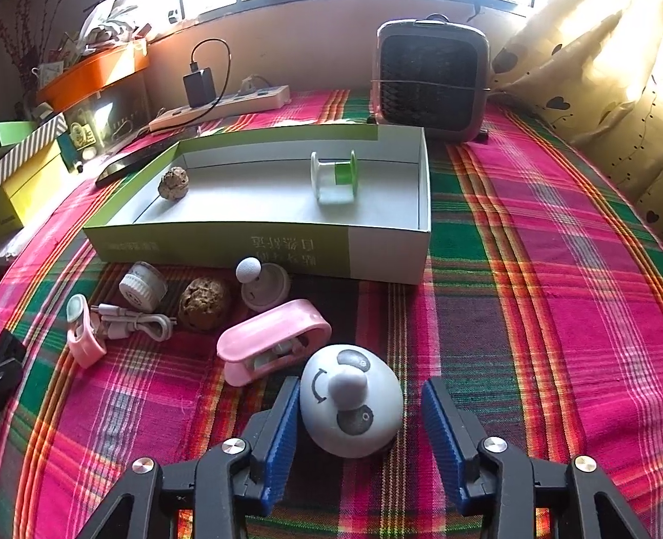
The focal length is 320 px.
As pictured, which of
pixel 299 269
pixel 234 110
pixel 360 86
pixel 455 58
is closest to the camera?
pixel 299 269

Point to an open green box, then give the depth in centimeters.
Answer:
[388,249], 14.4 centimeters

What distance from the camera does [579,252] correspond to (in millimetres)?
169

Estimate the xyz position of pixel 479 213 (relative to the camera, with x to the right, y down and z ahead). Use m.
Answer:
(0.101, -0.041, 0.200)

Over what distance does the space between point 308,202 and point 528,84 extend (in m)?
0.450

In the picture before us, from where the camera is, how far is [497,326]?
0.447 feet

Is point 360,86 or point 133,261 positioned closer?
point 133,261

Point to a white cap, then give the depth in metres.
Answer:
[141,285], 0.148 metres

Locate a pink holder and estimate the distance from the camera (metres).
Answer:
(273, 341), 0.116 metres

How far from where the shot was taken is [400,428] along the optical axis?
108 mm

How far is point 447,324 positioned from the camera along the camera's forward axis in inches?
5.53

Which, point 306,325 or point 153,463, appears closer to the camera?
point 153,463

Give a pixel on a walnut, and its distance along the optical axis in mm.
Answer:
(174, 182), 235 mm

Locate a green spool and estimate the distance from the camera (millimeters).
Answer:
(333, 175), 206 millimeters

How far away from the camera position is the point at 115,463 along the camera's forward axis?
100 millimetres

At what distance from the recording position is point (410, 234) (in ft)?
0.444

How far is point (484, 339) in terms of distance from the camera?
5.21 inches

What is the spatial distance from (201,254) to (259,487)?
0.451 ft

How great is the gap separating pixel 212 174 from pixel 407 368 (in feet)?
0.815

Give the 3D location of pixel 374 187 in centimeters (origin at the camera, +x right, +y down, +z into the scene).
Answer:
(3.0, -6.0, 22.6)

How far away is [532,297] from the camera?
0.147m

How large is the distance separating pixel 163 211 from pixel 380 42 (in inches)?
9.95

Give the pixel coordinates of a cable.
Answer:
[132, 321]
